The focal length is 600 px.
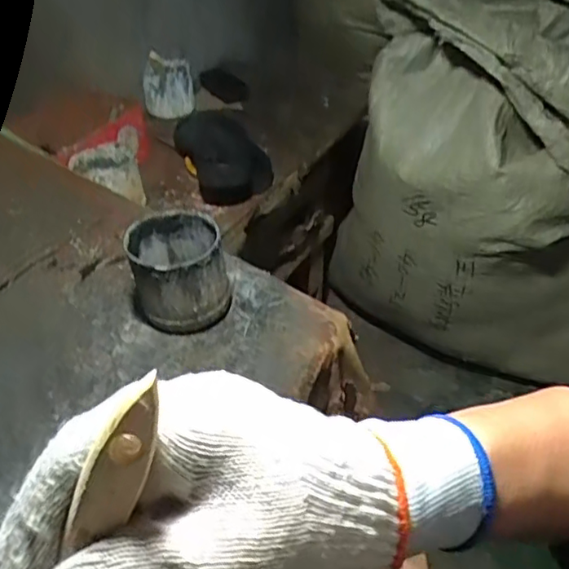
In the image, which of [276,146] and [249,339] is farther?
[276,146]

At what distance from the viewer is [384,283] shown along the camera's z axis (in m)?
1.161

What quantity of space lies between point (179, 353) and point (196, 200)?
34.8 cm

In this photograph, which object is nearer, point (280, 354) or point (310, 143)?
point (280, 354)

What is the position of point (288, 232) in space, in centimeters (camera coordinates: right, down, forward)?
(0.8, -9.1, 106.0)

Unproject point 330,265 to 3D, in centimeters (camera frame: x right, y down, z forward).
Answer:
(10.4, -4.3, 135.7)

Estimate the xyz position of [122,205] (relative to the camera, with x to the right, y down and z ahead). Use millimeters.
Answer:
(-205, -100, 760)

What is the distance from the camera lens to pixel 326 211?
125.9 cm

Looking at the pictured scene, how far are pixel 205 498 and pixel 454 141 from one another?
0.880 m

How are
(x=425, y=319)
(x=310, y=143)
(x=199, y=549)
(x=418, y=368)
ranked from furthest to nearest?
1. (x=418, y=368)
2. (x=425, y=319)
3. (x=310, y=143)
4. (x=199, y=549)

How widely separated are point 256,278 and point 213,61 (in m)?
0.676

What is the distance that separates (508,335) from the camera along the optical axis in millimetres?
1104

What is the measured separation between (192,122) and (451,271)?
49.9 centimetres

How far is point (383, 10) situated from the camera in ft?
3.318

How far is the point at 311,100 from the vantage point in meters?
1.105

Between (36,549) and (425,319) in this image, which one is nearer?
(36,549)

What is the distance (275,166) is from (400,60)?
28.1cm

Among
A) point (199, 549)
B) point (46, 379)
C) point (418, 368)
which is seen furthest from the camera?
point (418, 368)

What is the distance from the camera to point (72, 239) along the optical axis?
0.725 m

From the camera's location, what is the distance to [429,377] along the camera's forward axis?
125.9cm

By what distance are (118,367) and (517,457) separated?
39.8 centimetres

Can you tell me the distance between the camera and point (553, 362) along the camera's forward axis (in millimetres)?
1166

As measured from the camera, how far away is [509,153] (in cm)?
95.0
